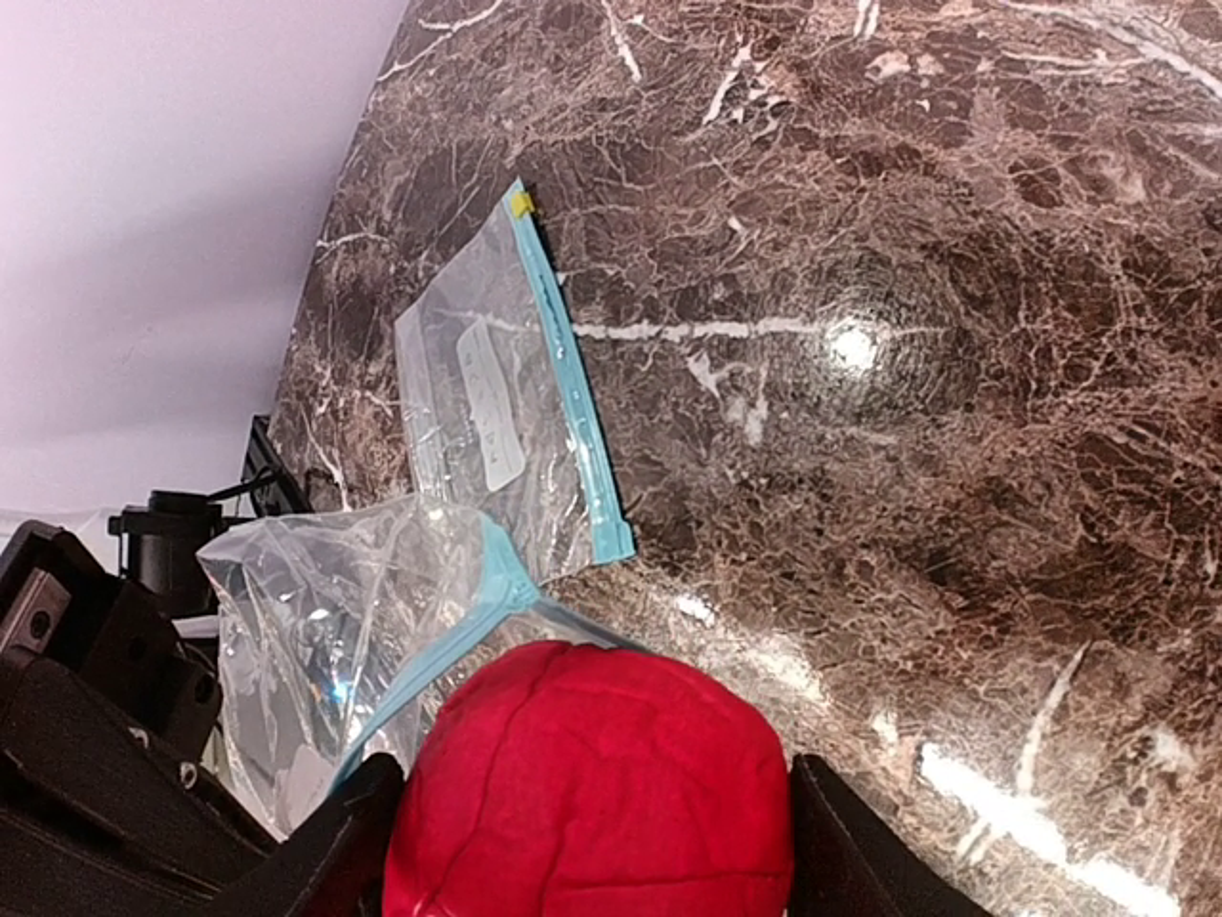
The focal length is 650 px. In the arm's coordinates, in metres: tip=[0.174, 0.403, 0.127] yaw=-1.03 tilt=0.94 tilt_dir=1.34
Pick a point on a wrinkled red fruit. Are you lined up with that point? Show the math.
Wrinkled red fruit: at (592, 782)
Spot straight below the gripper: (869, 675)
Gap right in the picture ≈ 0.016 m (as if seen from straight overhead; perspective puts the point's pixel left of the landing spot)
Gap up in the picture ≈ 0.010 m (as if seen from straight overhead; perspective puts the point's pixel below the landing spot)
Picture right, in the arm's axes = (cos(yaw), sin(yaw)) = (cos(-1.03), sin(-1.03)) = (0.515, -0.857)
Picture up, in the arm's axes = (-sin(yaw), cos(yaw)) = (0.857, 0.515)
Move = gap right × picture right + gap up × picture up = 0.016 × (0.515, -0.857) + 0.010 × (0.857, 0.515) = (0.017, -0.009) m
Goal = tip + move = (0.174, 0.403) + (0.017, -0.009) = (0.191, 0.394) m
Distance to move = √(0.017² + (-0.009)²) = 0.019 m
Lined up (within 0.02 m)? 0.019 < 0.02, so yes
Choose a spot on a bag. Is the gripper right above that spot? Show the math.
Bag: at (506, 444)
Spot straight below the gripper: (869, 675)
Gap right in the picture ≈ -0.168 m
Gap up in the picture ≈ 0.089 m
Picture right, in the arm's axes = (cos(yaw), sin(yaw)) = (cos(-1.03), sin(-1.03)) = (0.515, -0.857)
Picture up, in the arm's axes = (-sin(yaw), cos(yaw)) = (0.857, 0.515)
Move = gap right × picture right + gap up × picture up = -0.168 × (0.515, -0.857) + 0.089 × (0.857, 0.515) = (-0.010, 0.190) m
Goal = tip + move = (0.174, 0.403) + (-0.010, 0.190) = (0.164, 0.593) m
Distance to move = √((-0.010)² + 0.190²) = 0.190 m
Lined up (within 0.02 m)? 0.190 ≥ 0.02, so no
